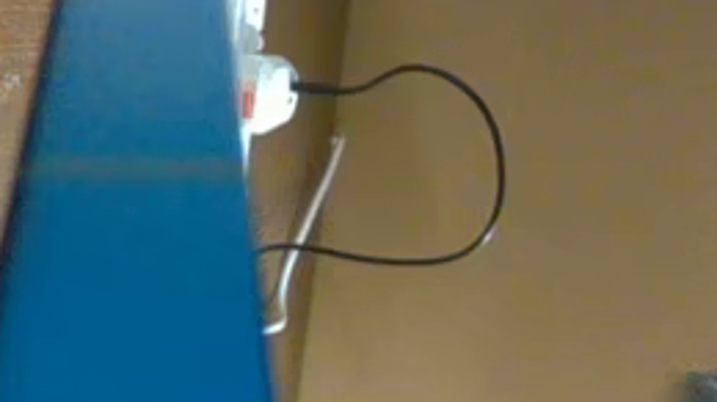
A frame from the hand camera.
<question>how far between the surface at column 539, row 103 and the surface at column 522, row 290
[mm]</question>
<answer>~193 millimeters.</answer>
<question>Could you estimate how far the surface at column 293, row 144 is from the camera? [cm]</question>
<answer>~85.6 centimeters.</answer>
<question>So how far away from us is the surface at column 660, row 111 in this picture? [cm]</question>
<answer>~92.6 centimeters.</answer>
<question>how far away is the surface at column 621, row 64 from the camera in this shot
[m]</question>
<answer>~0.928 meters.</answer>
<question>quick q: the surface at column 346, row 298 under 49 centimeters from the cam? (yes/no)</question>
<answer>No.</answer>
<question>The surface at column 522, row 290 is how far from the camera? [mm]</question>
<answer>~982 millimeters.</answer>
